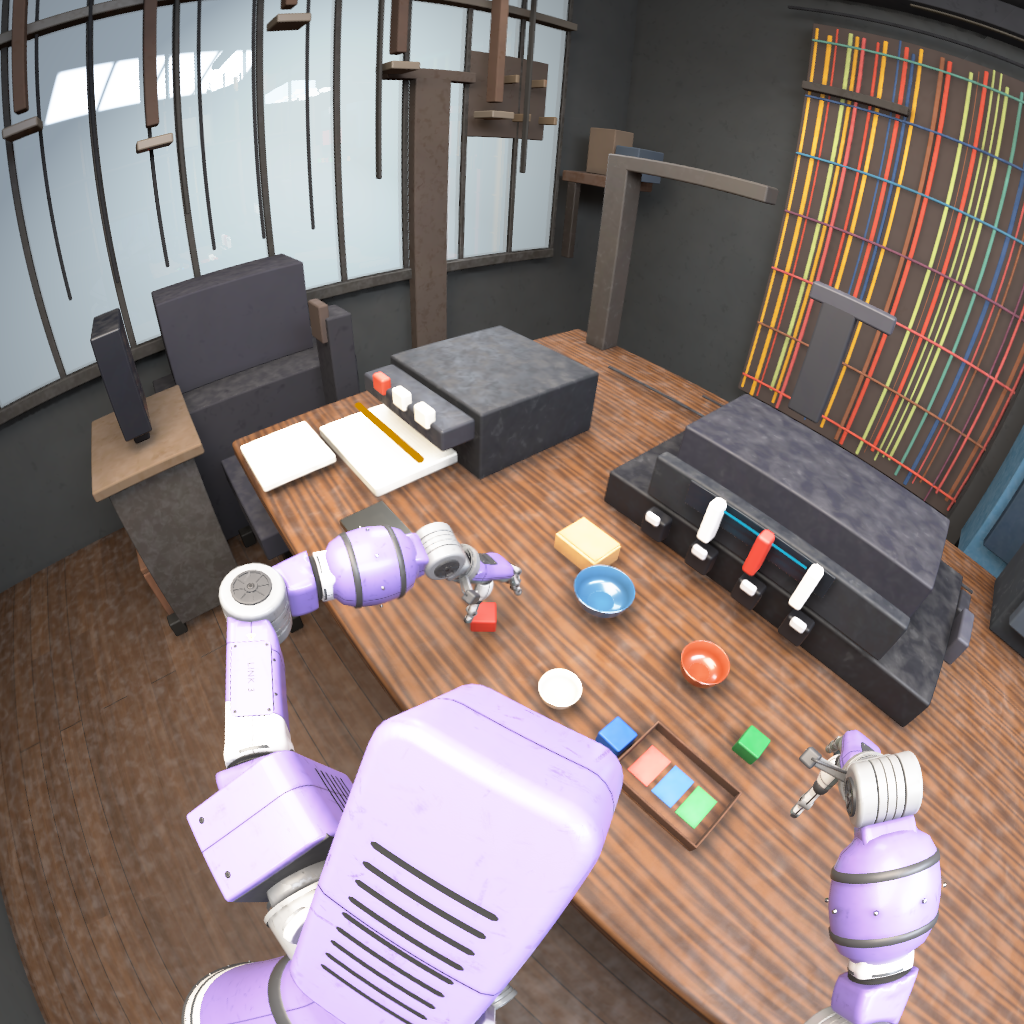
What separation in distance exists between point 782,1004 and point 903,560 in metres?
0.86

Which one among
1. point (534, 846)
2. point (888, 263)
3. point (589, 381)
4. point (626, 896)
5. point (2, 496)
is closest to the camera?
point (534, 846)

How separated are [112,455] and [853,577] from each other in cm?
205.8

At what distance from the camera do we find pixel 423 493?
1.26m

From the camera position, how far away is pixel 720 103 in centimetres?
218.6

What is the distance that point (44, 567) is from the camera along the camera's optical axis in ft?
5.94

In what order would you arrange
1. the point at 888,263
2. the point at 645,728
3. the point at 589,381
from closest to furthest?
the point at 645,728, the point at 589,381, the point at 888,263

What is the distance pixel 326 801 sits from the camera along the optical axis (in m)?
0.39

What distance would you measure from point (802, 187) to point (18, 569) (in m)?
4.63

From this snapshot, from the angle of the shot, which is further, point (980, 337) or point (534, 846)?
point (980, 337)

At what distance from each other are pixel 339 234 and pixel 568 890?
2528 mm

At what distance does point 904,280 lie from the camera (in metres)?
1.85

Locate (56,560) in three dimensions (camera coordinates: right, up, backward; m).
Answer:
(-2.360, -0.251, -1.853)

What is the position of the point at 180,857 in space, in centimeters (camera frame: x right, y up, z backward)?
(-102.1, -106.4, -105.7)

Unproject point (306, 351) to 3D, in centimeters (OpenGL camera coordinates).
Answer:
(-89.7, 70.1, -200.3)

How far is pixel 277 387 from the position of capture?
1818 millimetres

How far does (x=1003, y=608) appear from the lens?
92.0cm

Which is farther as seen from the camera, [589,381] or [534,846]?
[589,381]

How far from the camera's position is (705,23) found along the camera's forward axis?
190.0 cm

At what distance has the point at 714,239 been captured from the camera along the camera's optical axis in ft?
8.97

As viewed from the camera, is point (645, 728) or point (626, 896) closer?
point (626, 896)

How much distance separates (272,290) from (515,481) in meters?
1.35

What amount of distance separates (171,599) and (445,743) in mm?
1862
